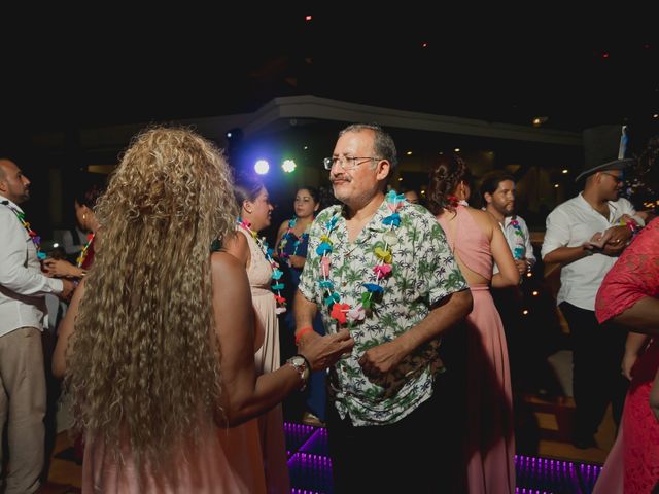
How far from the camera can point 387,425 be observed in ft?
5.82

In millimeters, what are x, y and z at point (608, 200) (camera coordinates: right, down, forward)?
(1984, -334, 3125)

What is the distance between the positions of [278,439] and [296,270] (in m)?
2.20

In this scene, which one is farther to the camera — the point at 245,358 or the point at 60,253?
the point at 60,253

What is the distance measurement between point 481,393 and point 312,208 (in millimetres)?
2811

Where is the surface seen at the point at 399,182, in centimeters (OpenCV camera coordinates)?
(208, -192, 1311)

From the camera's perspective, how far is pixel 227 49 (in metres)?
7.41

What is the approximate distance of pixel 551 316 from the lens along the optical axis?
5109 mm

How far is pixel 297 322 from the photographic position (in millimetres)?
2006

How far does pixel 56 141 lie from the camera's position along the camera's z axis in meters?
12.1

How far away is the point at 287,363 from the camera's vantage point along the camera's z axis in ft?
4.17

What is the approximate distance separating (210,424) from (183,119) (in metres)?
11.0

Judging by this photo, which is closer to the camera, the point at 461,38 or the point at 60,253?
the point at 60,253

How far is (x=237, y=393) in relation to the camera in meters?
1.08

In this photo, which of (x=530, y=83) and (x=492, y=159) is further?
(x=492, y=159)

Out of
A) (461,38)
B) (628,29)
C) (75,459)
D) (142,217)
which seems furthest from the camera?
(461,38)

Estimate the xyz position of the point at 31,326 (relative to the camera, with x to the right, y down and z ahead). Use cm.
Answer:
(-170, 45, 249)

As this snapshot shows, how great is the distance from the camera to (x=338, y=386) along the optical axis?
1.87 m

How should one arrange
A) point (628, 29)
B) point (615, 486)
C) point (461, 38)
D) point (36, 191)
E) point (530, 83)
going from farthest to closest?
point (36, 191), point (530, 83), point (461, 38), point (628, 29), point (615, 486)

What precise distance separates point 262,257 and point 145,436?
5.74ft

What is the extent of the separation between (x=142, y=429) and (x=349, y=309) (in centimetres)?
92

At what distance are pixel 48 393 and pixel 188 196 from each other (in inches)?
144

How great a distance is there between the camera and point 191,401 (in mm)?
1062
